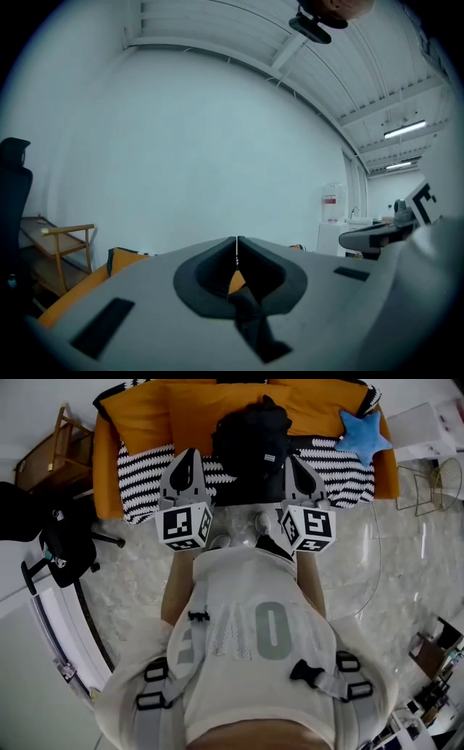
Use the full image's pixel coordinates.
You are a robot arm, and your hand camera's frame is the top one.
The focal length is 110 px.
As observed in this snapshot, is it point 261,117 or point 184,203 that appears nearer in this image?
point 184,203

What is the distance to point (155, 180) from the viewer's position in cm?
56.8

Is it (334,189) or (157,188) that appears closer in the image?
(157,188)

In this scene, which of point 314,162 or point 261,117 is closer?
point 261,117

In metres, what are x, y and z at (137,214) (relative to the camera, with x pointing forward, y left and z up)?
(0.503, 0.560, -0.175)

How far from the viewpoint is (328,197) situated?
1.052 meters

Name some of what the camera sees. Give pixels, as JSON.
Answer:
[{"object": "black strap", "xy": [250, 319]}]

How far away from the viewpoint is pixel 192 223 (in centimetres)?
61.4

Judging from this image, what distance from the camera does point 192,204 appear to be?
2.066ft

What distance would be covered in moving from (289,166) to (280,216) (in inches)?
18.99

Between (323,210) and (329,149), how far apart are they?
1.105 m

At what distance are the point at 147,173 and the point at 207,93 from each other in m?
0.804

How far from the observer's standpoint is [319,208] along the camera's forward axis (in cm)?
109.2

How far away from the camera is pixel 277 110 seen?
3.455ft

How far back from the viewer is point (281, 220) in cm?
85.3

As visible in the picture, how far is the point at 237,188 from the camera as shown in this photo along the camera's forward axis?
0.747 metres

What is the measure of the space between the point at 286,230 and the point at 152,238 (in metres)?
1.004

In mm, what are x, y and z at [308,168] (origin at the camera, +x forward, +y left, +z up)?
(1091, -843, 185)
